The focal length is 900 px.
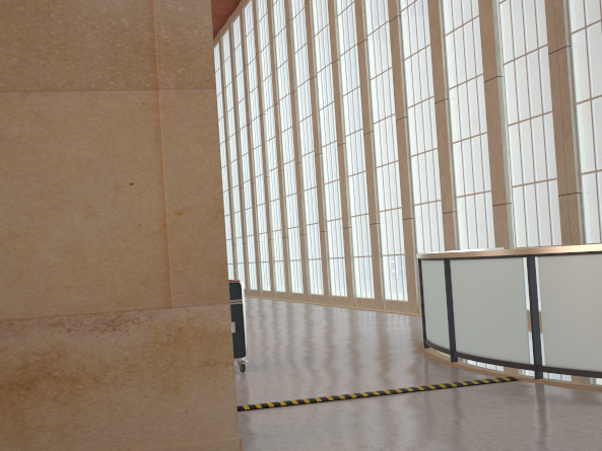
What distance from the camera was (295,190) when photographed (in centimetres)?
4506

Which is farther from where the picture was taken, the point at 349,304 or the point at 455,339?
the point at 349,304

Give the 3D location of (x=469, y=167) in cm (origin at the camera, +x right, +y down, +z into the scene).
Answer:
(503, -172, 2692)

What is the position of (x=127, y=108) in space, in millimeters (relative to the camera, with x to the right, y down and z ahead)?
(-1627, -1093, 8423)

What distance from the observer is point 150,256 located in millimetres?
8408

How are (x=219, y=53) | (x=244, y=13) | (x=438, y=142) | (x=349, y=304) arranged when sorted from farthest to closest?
(x=219, y=53)
(x=244, y=13)
(x=349, y=304)
(x=438, y=142)

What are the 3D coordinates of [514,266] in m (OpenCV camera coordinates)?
(2.91, 0.56, 12.30)

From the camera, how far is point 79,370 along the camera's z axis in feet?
26.7

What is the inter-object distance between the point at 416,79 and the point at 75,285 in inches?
925

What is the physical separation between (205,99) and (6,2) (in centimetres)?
199

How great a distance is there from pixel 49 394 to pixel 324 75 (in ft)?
108

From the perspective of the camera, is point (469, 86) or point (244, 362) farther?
point (469, 86)

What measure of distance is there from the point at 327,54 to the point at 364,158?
627cm

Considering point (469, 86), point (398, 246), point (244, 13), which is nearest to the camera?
point (469, 86)

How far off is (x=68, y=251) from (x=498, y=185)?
18448 millimetres

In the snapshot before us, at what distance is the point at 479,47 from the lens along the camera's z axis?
85.1ft

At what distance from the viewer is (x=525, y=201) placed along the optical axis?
23.9m

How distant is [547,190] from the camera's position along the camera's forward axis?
74.9 feet

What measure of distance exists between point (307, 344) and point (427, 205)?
476 inches

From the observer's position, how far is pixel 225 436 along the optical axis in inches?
334

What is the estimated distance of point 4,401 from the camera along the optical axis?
313 inches

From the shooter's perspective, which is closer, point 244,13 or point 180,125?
point 180,125

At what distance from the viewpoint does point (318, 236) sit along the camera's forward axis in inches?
1644
